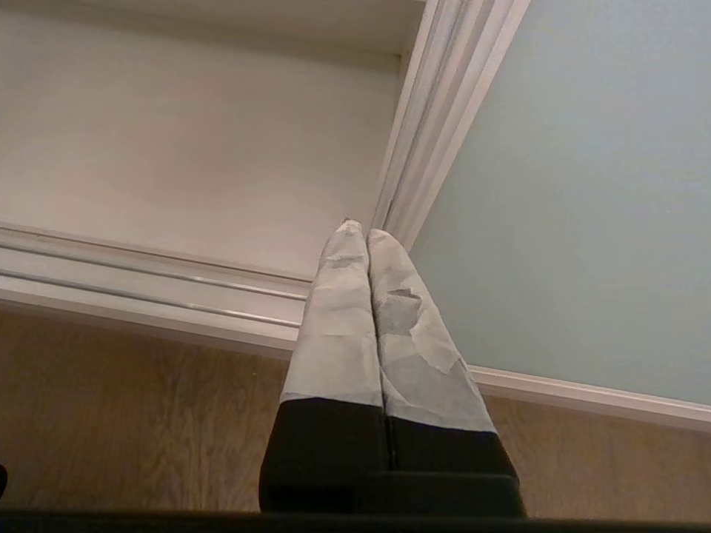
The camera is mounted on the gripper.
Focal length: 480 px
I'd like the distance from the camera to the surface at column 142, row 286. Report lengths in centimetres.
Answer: About 66.5 centimetres.
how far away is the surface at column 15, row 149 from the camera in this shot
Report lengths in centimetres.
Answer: About 71.3 centimetres.
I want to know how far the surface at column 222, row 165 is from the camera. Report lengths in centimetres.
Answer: About 75.5 centimetres.
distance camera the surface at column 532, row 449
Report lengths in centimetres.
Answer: About 71.6 centimetres.
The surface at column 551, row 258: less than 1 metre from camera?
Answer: Yep.
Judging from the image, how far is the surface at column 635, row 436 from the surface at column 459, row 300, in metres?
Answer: About 0.478 metres.
